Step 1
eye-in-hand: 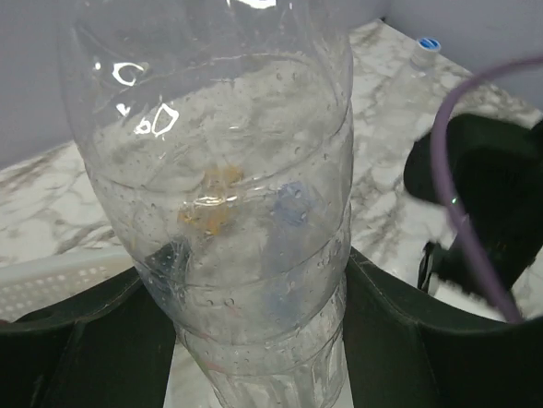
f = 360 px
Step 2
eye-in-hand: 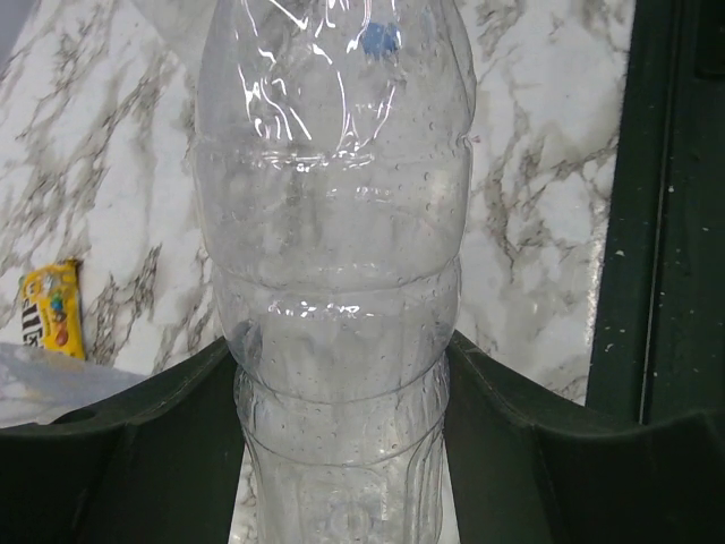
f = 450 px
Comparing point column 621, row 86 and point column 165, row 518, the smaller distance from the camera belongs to point column 165, row 518.
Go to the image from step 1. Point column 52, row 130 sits 599 millimetres from the camera.
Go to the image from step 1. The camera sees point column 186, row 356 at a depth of 419 millimetres.
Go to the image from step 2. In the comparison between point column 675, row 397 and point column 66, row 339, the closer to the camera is point column 675, row 397.
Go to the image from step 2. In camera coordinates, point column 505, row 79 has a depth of 382 millimetres.
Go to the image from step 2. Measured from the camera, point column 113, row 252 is 427 millimetres away.
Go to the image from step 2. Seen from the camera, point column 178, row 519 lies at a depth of 86 millimetres.
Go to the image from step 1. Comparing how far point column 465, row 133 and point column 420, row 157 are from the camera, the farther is point column 420, row 157.
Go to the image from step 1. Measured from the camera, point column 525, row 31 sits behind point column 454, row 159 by 484 millimetres.
